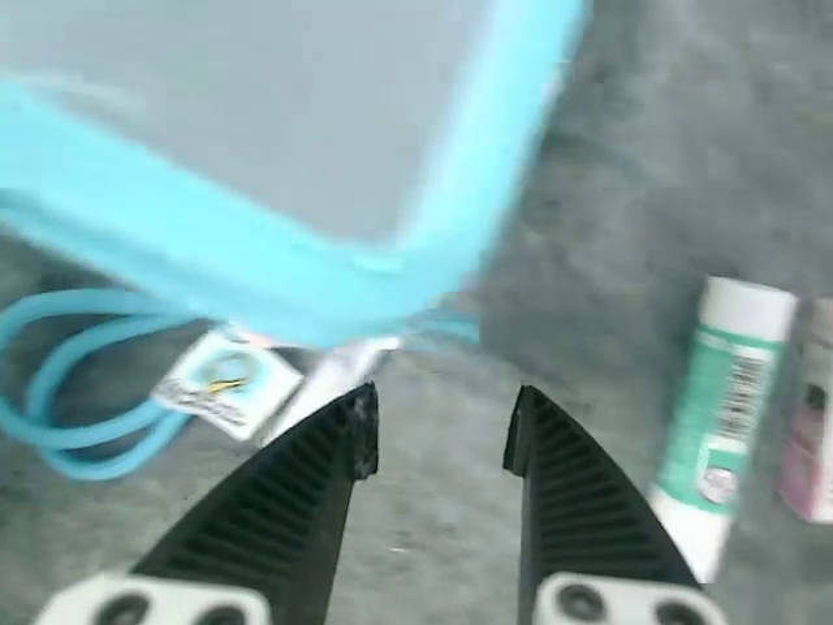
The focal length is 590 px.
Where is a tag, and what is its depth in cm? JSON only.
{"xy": [224, 379], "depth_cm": 15.8}
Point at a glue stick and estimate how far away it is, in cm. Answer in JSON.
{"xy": [711, 430], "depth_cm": 15.0}
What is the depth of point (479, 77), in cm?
14.6
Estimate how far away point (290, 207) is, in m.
0.154
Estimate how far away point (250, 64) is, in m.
0.147
